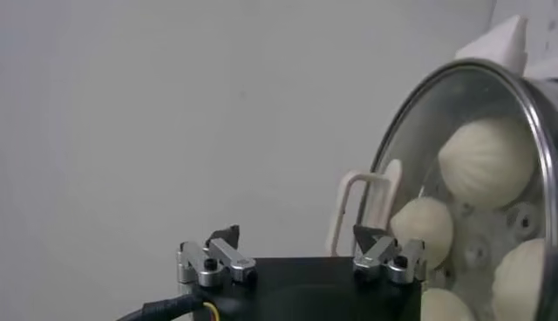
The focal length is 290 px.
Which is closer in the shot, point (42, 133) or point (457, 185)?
point (457, 185)

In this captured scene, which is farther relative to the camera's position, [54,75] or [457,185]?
[54,75]

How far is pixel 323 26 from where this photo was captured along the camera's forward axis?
581mm

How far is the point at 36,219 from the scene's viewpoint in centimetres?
59.1

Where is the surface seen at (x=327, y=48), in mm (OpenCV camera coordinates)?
(93, -233, 580)

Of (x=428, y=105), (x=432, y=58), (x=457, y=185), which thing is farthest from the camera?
(x=432, y=58)

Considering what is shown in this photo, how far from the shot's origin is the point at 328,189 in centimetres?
57.8

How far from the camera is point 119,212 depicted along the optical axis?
0.592 meters

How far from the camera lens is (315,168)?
0.580 metres

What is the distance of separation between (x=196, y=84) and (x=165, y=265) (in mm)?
381

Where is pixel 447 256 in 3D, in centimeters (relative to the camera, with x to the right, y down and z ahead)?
(17.0, 9.5, 29.0)

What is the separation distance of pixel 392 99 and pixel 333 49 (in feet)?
0.517

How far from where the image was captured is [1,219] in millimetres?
589

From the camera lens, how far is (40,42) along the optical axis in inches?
22.97

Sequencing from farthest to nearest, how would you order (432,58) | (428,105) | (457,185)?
(432,58) → (428,105) → (457,185)

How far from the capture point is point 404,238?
31.2cm

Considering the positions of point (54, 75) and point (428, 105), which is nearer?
point (428, 105)

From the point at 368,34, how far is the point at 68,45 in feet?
2.024

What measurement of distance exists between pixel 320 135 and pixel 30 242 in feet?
2.110

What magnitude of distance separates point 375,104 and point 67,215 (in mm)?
676

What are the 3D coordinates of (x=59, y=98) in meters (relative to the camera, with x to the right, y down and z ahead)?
(-0.460, -0.135, 0.587)

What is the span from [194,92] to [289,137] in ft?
0.703

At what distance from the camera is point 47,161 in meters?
0.589
